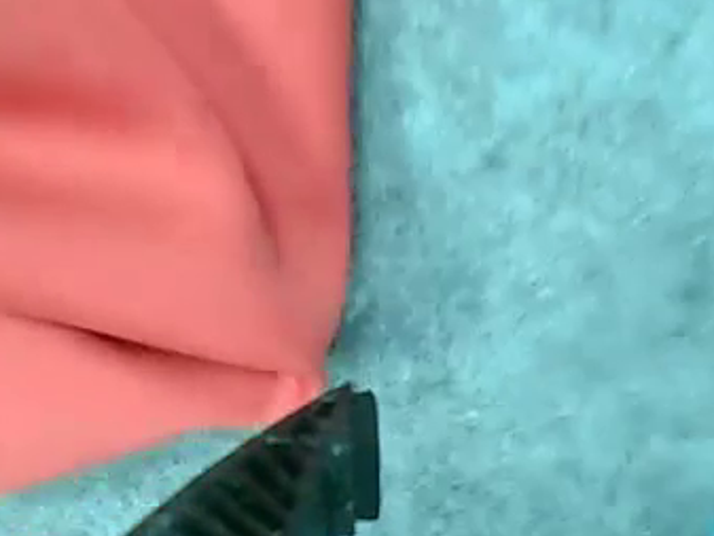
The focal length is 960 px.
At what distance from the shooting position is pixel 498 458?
0.644 ft

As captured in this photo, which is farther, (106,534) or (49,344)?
(106,534)

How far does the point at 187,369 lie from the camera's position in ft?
0.594

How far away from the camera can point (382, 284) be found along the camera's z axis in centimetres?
18.4

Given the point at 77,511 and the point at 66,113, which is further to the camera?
the point at 77,511

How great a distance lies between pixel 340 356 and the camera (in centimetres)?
19.1

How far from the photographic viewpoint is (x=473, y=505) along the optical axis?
0.660 ft

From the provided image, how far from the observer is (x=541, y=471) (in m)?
0.196

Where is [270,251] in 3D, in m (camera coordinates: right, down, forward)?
(-0.016, -0.003, 0.176)

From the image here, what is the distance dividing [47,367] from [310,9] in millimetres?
80

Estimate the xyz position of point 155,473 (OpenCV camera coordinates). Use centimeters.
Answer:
(-4.2, 4.3, 20.5)

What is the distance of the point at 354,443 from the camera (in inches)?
5.11

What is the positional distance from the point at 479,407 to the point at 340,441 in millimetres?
72

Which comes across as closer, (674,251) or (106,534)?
(674,251)

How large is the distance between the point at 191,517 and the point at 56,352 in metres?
0.083

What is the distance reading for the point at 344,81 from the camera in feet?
0.550

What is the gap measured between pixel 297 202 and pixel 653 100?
0.215 feet

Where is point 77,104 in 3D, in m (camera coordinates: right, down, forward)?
(-0.048, -0.028, 0.171)

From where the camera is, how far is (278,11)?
162 mm

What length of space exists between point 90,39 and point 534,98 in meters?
0.076

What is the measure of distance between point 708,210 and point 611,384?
1.55 inches
